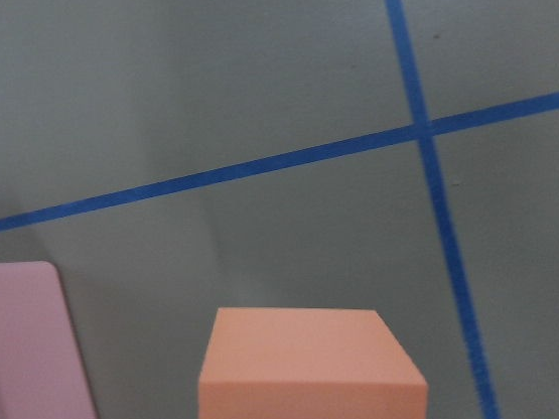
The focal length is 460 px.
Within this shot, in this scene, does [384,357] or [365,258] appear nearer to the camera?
[384,357]

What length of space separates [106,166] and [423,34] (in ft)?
0.80

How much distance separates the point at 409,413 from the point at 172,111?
0.28m

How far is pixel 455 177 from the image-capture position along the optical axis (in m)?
0.29

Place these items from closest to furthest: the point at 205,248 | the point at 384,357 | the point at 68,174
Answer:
the point at 384,357 < the point at 205,248 < the point at 68,174

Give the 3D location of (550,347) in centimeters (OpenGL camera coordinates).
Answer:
(16.2, -8.3, -28.5)

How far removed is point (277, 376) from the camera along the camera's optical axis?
0.375 ft

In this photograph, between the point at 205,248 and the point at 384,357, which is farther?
the point at 205,248

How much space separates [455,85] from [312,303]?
169mm

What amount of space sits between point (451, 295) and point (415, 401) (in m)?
0.20

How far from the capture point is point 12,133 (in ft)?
1.21

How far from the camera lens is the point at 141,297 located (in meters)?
0.35

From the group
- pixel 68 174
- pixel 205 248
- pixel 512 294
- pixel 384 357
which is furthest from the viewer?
pixel 68 174

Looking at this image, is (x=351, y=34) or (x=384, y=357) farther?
(x=351, y=34)

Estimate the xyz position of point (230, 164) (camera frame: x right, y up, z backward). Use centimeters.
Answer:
(-3.5, 3.2, -32.8)

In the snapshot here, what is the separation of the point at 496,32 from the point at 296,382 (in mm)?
265

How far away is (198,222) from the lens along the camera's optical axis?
1.096ft

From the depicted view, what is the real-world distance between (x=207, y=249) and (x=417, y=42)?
19.8cm

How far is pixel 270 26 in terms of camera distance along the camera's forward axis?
0.32 m

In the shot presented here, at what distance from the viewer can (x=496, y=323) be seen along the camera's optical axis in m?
0.29

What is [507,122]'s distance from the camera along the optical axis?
288 mm

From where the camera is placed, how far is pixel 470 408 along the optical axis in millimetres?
296

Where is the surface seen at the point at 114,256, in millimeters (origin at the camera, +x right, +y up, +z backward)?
(-126, -36, -350)
